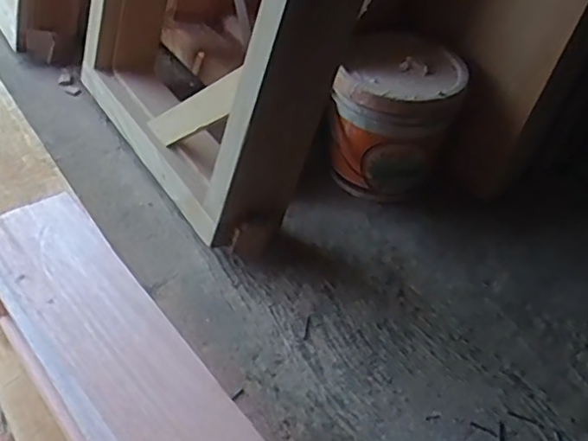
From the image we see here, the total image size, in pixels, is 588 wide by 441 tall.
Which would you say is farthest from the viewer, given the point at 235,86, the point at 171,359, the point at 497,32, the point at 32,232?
the point at 497,32

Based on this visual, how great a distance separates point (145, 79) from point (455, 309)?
24.86 inches

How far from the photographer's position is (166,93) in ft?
3.363

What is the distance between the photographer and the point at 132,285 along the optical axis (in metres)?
0.590

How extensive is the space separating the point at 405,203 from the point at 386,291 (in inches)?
6.67

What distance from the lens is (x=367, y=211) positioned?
94.8cm

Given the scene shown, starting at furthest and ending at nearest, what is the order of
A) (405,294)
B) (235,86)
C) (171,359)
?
(405,294)
(235,86)
(171,359)

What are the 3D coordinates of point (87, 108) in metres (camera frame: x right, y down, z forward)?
(-0.360, -0.195, 1.077)

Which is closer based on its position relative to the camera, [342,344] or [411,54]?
[342,344]

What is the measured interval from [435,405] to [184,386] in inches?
13.34

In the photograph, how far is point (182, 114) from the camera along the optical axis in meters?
0.880

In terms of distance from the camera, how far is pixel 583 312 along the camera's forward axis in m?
0.843

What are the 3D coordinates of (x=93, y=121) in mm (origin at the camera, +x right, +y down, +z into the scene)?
(-341, -169, 1052)

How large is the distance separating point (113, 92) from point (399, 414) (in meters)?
0.673

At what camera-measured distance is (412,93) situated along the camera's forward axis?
83.9cm

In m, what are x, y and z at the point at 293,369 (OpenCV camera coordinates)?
(-0.001, 0.181, 0.748)

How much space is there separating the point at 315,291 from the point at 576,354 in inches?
13.71

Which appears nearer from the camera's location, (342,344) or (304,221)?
(342,344)

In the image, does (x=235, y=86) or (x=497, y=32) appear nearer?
(x=235, y=86)

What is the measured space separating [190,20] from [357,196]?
50.3cm

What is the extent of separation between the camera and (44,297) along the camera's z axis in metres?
0.573

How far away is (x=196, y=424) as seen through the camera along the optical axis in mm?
496

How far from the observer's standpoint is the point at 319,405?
0.717 meters
